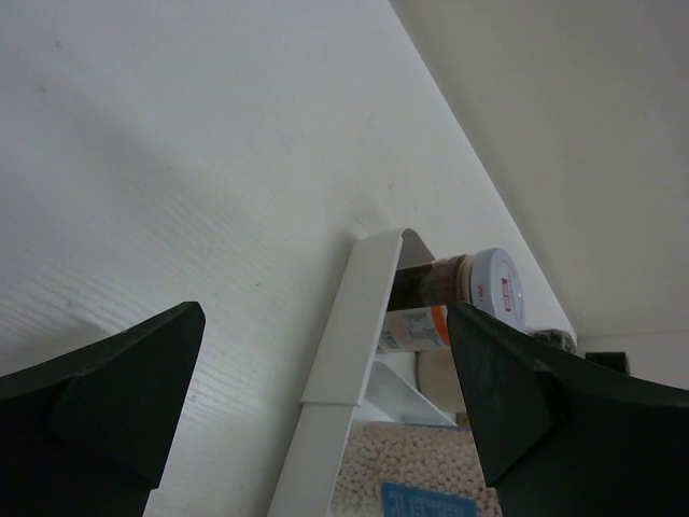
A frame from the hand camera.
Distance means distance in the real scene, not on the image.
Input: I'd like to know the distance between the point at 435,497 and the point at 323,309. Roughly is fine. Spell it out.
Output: One hundred twenty-four millimetres
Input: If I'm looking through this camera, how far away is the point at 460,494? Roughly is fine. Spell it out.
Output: One hundred eighty-nine millimetres
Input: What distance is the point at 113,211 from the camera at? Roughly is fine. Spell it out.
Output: One hundred eighty millimetres
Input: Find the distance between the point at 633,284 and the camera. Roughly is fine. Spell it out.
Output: Seven hundred thirty-nine millimetres
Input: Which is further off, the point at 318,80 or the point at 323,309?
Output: The point at 318,80
